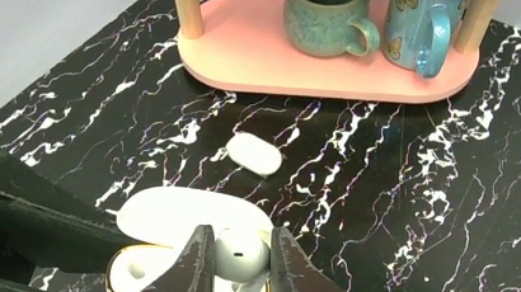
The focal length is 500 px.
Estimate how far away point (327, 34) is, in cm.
59.5
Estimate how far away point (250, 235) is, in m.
0.147
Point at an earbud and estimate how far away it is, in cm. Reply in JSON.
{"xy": [243, 254], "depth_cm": 14.5}
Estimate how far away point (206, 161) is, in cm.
59.8
